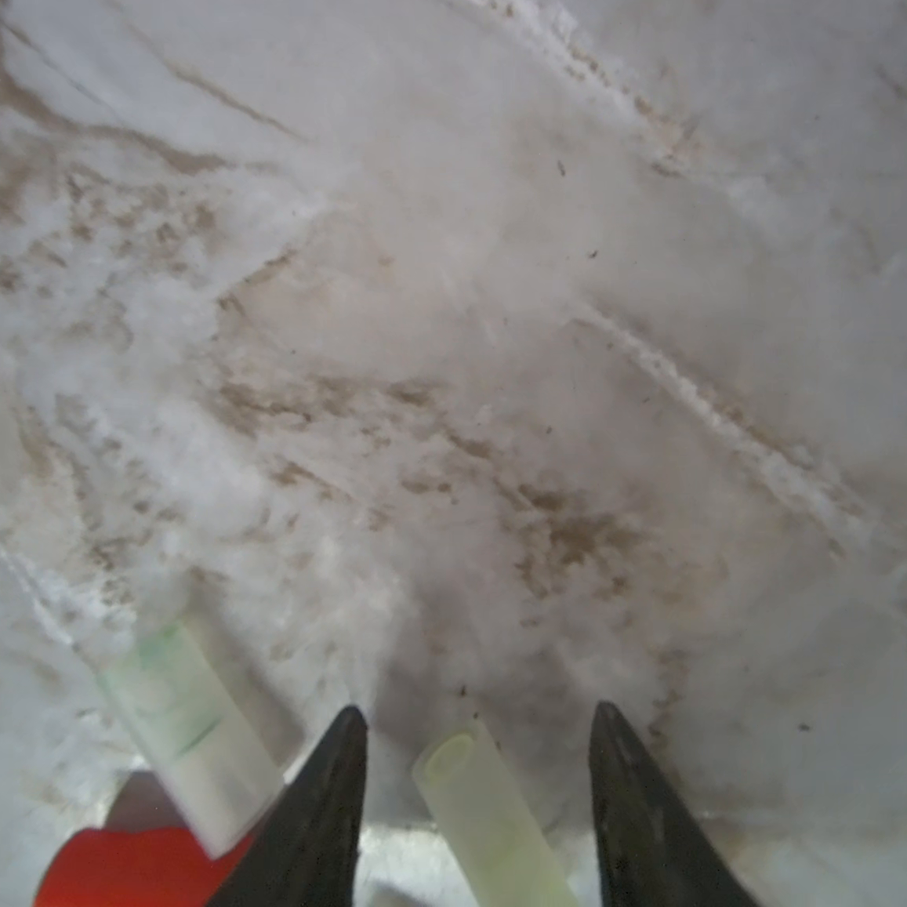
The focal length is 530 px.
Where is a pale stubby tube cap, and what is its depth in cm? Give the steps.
Location: (461, 774)
Endpoints: (452, 851), (529, 811)
Size in pixels = sqrt((529 - 452)**2 + (851 - 811)**2) = 87 px
Physical size ~ 1.6 cm
Distance = focal length * physical size / size in pixels = 530 * 1.6 / 87 = 9.7 cm
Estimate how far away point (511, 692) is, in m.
0.102
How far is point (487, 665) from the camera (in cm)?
10.2
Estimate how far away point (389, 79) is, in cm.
10.3
